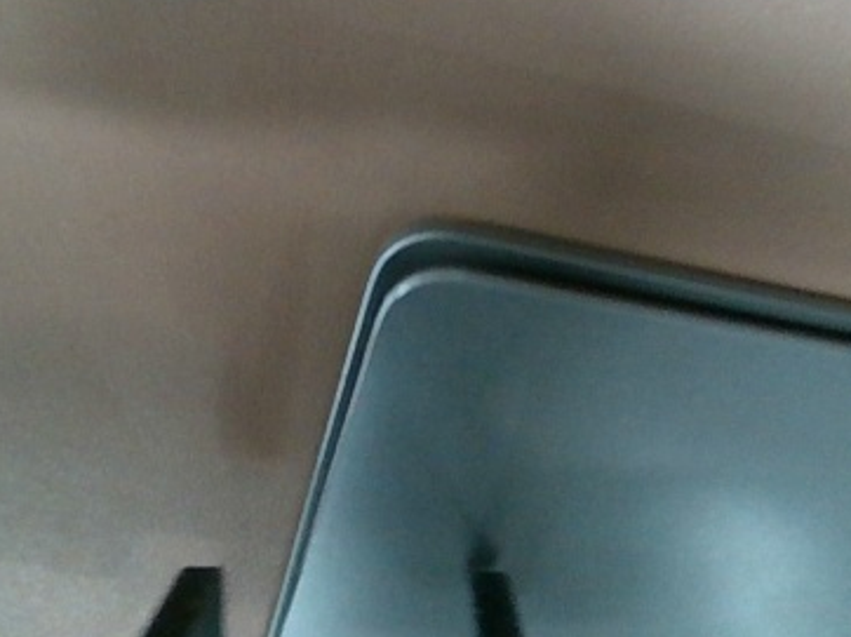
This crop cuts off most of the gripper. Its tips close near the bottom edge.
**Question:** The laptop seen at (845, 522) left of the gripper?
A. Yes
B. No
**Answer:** B

